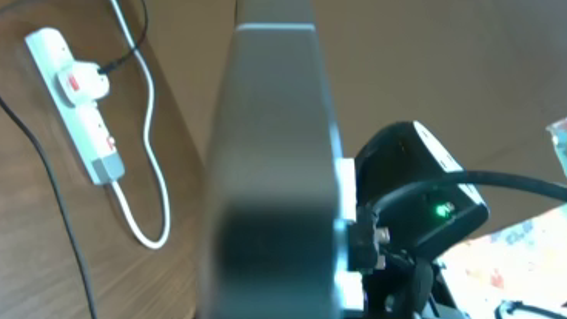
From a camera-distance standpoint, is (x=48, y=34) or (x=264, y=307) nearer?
(x=264, y=307)

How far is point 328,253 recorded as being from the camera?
2.05 inches

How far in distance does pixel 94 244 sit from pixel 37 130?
14.4 cm

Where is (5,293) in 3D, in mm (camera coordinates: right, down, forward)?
(-239, 115, 421)

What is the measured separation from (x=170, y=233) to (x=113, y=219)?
0.15 meters

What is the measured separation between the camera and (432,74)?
0.96 m

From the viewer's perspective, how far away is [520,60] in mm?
935

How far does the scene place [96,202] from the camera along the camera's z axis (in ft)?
1.99

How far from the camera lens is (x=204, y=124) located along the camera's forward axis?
3.410 feet

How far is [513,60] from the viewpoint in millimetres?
936

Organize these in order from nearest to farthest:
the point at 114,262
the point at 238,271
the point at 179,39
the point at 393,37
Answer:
the point at 238,271, the point at 114,262, the point at 393,37, the point at 179,39

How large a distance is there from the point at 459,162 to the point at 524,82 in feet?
0.62

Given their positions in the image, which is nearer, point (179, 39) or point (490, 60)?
point (490, 60)

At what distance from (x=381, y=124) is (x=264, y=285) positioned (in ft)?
3.12

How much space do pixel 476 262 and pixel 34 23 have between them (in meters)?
2.45

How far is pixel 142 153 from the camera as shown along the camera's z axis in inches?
31.03

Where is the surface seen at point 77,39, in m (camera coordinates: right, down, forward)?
(-0.306, -0.178, 0.730)

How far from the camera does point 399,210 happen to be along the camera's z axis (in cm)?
25.9

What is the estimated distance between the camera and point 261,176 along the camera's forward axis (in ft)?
0.17

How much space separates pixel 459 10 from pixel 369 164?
0.78 meters

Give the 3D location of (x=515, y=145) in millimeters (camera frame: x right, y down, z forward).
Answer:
(440, -26, 958)

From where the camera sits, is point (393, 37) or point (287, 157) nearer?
point (287, 157)

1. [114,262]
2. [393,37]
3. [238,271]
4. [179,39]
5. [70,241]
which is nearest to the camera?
[238,271]
